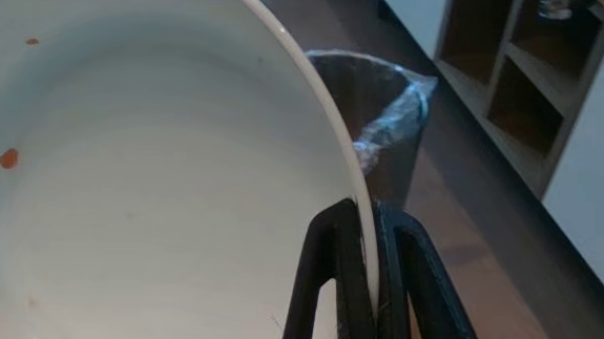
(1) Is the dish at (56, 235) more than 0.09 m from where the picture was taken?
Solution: yes
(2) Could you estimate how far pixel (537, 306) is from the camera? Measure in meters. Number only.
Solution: 1.005
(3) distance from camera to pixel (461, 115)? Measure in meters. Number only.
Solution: 1.350
